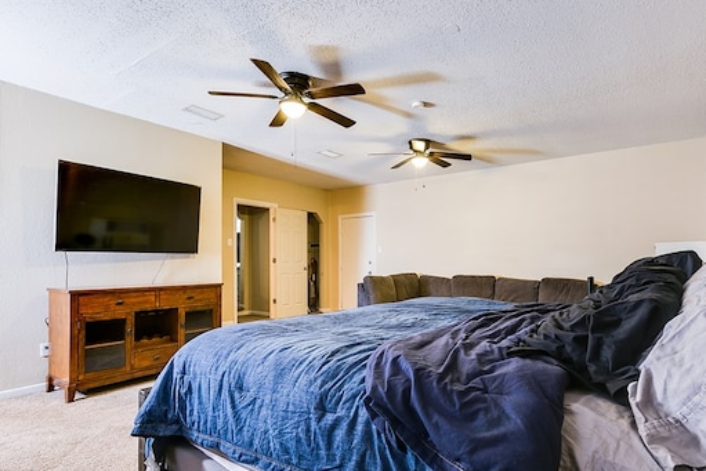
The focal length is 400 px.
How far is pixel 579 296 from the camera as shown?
4654mm

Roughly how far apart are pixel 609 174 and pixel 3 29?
19.4 feet

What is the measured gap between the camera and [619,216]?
4782 millimetres

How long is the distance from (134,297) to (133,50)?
6.56 feet

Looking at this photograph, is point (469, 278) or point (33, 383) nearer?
point (33, 383)

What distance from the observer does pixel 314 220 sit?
331 inches

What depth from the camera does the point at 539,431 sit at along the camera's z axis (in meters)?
0.79

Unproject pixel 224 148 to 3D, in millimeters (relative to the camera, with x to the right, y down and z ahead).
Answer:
(-1634, -1107, 5349)

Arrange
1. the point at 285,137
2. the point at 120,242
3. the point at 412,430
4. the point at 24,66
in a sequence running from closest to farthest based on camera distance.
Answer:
the point at 412,430, the point at 24,66, the point at 120,242, the point at 285,137

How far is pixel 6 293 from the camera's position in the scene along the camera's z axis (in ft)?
11.5

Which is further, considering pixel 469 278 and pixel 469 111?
pixel 469 278

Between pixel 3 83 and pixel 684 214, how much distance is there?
6.85 metres

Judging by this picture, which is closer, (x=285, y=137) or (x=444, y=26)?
(x=444, y=26)

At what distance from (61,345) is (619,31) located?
4672 mm

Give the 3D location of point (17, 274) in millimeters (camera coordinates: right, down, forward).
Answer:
(-2795, 338, 3552)

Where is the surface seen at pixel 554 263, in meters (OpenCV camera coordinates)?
(2.80, 0.39, 5.27)

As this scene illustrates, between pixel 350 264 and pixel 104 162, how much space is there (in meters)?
4.48

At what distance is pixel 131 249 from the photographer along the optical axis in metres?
4.01

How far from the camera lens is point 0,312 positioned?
3.47m

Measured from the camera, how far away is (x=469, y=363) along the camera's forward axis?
1068mm

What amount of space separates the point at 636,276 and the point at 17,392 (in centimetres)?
454

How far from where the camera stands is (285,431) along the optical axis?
1.19 metres

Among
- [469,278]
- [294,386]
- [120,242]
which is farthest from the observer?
[469,278]
